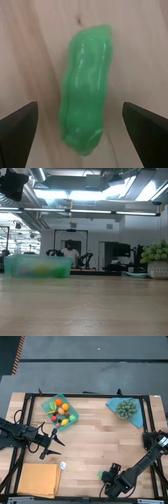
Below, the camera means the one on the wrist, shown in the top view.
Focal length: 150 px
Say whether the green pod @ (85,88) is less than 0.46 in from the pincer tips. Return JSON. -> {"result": false}
